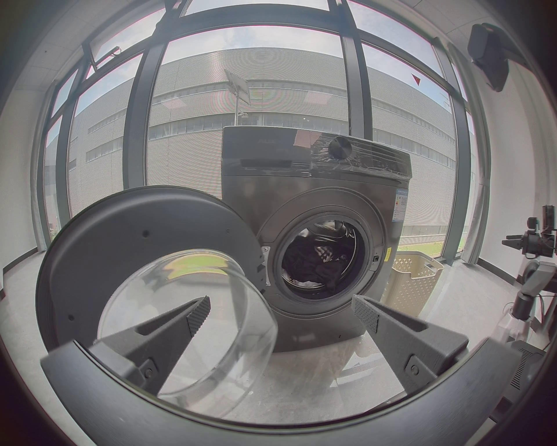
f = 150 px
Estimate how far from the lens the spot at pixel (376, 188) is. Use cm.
Depth: 39.4 cm.
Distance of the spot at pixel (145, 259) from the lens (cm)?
About 13.5 cm from the camera.
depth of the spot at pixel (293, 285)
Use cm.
The camera is 54.4 cm from the spot at pixel (293, 285).
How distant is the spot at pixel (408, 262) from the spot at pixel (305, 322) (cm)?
roughly 81.4 cm
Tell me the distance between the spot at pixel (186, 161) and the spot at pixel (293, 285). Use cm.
Around 97.1 cm, point to point.
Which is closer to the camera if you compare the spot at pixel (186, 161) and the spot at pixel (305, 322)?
The closer one is the spot at pixel (305, 322).
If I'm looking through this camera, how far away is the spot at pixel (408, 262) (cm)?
About 78.1 cm from the camera.
